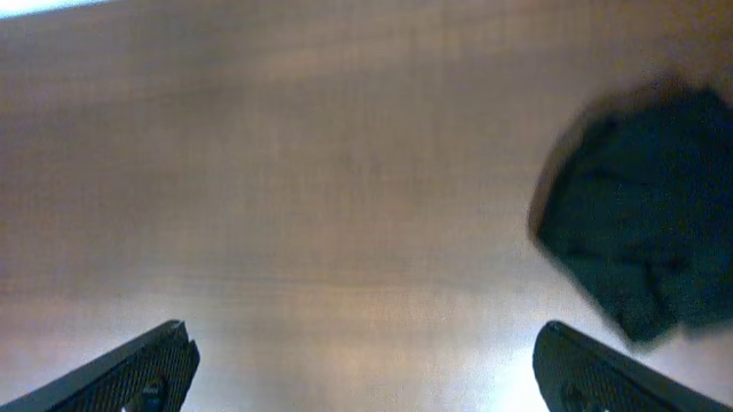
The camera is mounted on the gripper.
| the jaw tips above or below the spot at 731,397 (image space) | above |
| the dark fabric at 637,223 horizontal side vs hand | right |
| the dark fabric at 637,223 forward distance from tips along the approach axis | 245 millimetres |
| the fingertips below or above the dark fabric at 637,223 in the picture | below |
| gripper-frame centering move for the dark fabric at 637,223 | right by 262 millimetres, then down by 93 millimetres |
